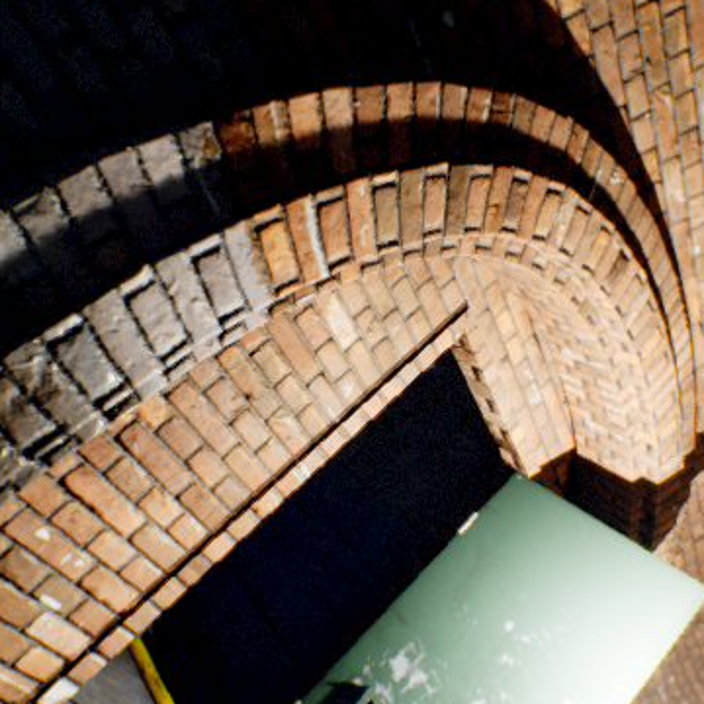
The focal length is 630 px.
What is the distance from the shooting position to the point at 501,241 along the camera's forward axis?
6.87ft

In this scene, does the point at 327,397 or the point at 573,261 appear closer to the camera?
the point at 573,261

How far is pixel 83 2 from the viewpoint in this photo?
149 cm

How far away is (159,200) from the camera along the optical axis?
1.43m

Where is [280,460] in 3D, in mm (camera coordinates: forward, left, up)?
(2402, 259, -408)

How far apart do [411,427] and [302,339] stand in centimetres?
228

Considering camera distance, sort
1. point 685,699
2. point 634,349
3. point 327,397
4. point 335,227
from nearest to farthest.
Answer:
point 335,227 → point 327,397 → point 634,349 → point 685,699

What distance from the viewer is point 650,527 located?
10.7 ft

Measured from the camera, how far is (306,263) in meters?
1.62

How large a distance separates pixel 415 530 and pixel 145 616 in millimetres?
1868

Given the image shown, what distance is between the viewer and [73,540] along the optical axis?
2070 millimetres

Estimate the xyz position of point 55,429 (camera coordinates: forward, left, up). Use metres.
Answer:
(1.42, 0.64, -0.17)

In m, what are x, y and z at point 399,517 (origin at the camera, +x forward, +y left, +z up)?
(3.89, -0.31, -1.02)

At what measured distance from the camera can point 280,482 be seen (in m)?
2.40

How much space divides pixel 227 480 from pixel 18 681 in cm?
88

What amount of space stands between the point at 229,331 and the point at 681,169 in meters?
2.03

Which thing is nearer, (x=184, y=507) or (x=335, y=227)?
(x=335, y=227)

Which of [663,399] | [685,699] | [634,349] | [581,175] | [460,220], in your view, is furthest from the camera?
[685,699]

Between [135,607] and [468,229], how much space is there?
1707 mm

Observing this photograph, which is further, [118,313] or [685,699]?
[685,699]

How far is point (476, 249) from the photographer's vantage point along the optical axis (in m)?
2.04

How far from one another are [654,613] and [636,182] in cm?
178

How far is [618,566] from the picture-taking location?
2.70 metres
